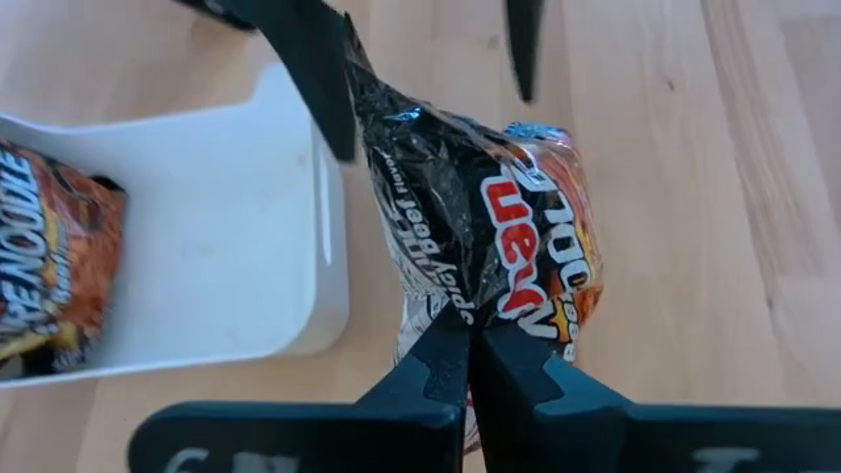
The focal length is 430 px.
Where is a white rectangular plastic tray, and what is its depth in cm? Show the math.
Pixel: (231, 284)
Opposite edges: (152, 119), (180, 365)
Size in pixels = √((180 - 152)² + (365 - 119)²) = 248 px
Actual size ≈ 14.8 cm
Distance = focal length · actual size / size in pixels = 430 · 14.8 / 248 = 25.7 cm
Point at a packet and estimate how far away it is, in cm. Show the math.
Pixel: (62, 205)
Opposite edges: (63, 166), (63, 369)
Size in pixels = 369 - 166 = 203 px
Actual size ≈ 11.1 cm
Distance = focal length · actual size / size in pixels = 430 · 11.1 / 203 = 23.5 cm
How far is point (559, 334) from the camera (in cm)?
10.8
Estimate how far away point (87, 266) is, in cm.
23.1
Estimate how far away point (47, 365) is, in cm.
20.7
